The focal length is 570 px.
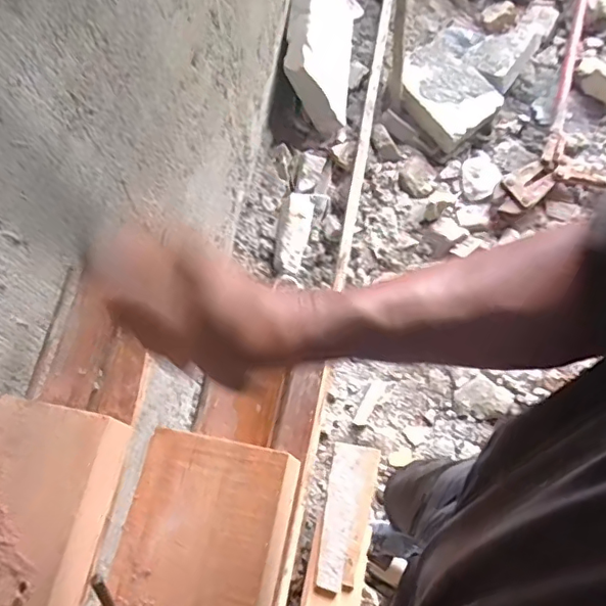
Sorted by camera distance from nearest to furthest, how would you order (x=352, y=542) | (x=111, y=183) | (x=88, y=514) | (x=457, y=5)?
(x=88, y=514) → (x=111, y=183) → (x=352, y=542) → (x=457, y=5)

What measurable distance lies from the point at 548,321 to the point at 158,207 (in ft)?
2.009

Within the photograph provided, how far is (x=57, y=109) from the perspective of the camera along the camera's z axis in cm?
51.5

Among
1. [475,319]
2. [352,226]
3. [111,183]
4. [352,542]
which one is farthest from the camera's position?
[352,226]

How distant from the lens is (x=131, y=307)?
264mm

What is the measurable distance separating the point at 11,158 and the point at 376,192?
113.1 cm

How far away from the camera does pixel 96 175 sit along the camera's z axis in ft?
2.008

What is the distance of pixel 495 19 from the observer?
162.2 cm

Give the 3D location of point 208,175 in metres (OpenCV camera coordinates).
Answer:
(-0.175, -0.237, 1.055)

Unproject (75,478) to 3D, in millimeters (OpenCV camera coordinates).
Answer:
(-155, 119, 382)

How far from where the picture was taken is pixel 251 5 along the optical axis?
3.654 ft

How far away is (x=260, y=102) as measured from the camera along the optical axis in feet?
4.464

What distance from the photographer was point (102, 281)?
0.839ft

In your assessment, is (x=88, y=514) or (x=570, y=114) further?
(x=570, y=114)

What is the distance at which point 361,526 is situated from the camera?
1136mm

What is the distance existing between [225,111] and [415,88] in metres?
0.657

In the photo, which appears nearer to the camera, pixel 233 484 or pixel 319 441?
pixel 233 484

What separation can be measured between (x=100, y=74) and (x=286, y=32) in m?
1.020

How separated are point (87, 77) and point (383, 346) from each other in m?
0.428

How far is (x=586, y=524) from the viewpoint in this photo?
0.768 feet

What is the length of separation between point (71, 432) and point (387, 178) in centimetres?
125.3

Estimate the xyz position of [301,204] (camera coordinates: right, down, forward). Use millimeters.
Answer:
(-3, -252, 1472)

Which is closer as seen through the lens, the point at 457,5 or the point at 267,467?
the point at 267,467
